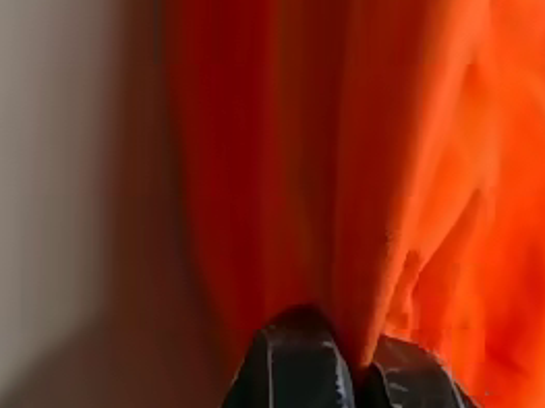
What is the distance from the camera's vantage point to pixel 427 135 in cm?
8.3

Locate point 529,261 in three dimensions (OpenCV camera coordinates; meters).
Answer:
(0.052, 0.012, 0.166)

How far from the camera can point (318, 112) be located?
9.0 cm

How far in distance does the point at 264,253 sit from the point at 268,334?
1.9 centimetres

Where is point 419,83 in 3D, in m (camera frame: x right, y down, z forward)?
(0.014, -0.012, 0.083)

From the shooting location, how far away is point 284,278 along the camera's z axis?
0.300 ft

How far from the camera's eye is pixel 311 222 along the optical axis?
0.291 ft

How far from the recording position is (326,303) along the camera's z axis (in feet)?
0.280

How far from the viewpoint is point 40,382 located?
10.0 cm

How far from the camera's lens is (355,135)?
85mm

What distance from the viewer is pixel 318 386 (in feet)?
0.234

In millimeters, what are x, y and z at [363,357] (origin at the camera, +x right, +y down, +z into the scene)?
(9, 15, 80)

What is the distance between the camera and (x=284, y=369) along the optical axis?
0.073 m
